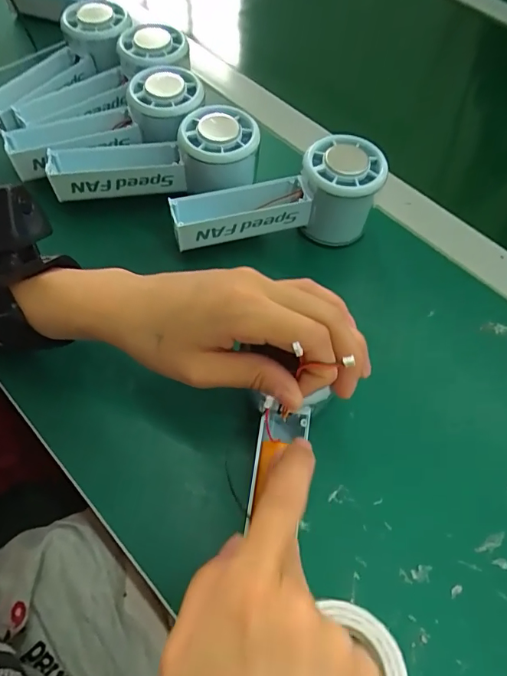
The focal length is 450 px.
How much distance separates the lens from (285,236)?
0.332 metres

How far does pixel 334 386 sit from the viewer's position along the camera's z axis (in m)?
0.216

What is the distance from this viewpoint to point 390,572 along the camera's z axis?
9.41 inches

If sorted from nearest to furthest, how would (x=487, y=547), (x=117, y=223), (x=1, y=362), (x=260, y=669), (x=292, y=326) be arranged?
(x=260, y=669) → (x=292, y=326) → (x=487, y=547) → (x=1, y=362) → (x=117, y=223)

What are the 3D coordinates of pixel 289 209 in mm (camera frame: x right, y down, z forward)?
(25, -90, 312)

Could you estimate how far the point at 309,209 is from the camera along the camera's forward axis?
31.7cm

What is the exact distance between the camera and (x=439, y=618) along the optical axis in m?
0.229

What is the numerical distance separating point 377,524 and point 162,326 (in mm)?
163

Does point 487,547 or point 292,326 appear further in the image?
point 487,547

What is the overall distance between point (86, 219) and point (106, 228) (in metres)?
0.015

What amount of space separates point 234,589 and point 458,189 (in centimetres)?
102.3

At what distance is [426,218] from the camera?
35.6 centimetres

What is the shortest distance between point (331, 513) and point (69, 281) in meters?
0.193

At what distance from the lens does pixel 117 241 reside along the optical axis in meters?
0.338

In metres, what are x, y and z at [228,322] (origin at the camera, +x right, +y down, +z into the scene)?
(-0.011, -0.007, 0.192)

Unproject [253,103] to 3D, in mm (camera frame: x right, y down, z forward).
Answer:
(0, -233, 443)

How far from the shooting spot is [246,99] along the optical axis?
45.0 centimetres

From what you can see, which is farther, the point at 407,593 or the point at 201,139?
the point at 201,139

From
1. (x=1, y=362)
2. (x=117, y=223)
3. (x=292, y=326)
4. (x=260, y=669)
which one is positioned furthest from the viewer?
(x=117, y=223)

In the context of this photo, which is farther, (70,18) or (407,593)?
(70,18)

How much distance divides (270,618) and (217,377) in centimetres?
10.0

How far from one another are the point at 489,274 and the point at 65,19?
1.325ft

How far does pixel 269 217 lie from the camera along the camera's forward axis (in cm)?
31.2
